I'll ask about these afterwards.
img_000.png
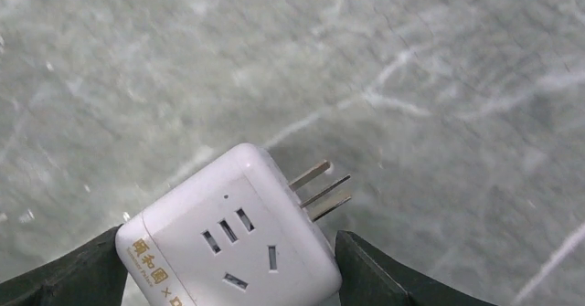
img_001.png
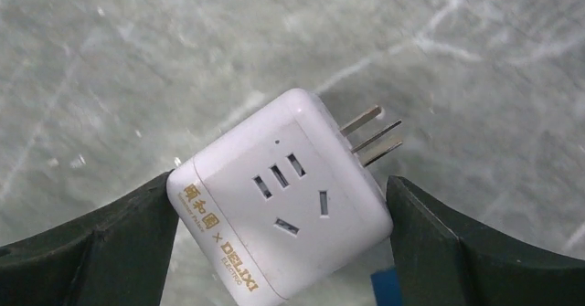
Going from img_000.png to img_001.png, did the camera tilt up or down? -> Down.
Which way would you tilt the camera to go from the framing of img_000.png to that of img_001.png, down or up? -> Down.
